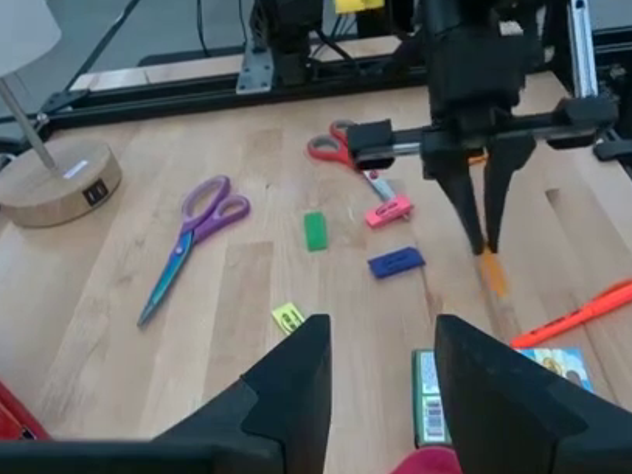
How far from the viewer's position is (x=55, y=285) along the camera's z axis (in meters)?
0.513

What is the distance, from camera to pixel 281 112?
0.701 metres

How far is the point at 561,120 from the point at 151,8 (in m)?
3.899

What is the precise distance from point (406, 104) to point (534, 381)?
2.085ft

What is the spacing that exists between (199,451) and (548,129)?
359 mm

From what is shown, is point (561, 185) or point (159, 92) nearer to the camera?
point (561, 185)

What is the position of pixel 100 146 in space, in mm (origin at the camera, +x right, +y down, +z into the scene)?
(-266, -111, 636)

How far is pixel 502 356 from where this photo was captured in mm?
82

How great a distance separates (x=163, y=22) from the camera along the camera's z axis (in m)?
3.421

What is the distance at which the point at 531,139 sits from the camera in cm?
32.8

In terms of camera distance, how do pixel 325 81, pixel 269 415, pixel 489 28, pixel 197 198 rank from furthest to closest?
pixel 325 81
pixel 197 198
pixel 489 28
pixel 269 415

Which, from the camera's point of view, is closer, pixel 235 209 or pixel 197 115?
pixel 235 209

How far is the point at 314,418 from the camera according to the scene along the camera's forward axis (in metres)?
0.080

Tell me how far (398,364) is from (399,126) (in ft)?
1.132

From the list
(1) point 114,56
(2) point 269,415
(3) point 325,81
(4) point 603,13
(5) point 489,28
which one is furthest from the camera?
(1) point 114,56

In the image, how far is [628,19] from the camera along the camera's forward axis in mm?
2626

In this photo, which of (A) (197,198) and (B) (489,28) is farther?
(A) (197,198)

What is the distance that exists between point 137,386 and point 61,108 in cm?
51.9

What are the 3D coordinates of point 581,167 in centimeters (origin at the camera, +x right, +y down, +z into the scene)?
(28.6, -7.5, 52.8)

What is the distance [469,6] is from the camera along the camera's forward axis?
33.4cm

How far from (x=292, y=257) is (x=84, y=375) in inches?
8.19

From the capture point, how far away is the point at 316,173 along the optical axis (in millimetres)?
586

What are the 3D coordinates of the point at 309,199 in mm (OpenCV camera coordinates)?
(-6, -40, 554)
